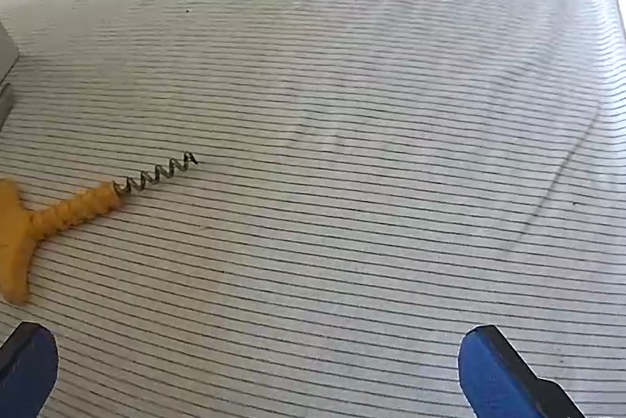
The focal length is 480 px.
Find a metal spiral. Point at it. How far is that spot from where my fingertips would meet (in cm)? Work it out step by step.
Where the fingertips would meet: at (260, 321), depth ≈ 12.9 cm
Metal spiral: at (144, 181), depth ≈ 24.2 cm
Ahead = object depth - fingertip depth = 24.2 - 12.9 = 11.3 cm
Right of the fingertips ≈ -5.8 cm
Down from the fingertips ≈ -4.0 cm
Straight-line distance = sqrt(ahead^2 + right^2 + down^2) = sqrt(11.3^2 + (-5.8)^2 + (-4.0)^2) = 13.3 cm
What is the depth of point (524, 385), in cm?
7.9
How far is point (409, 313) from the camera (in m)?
0.188
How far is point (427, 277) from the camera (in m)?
0.195
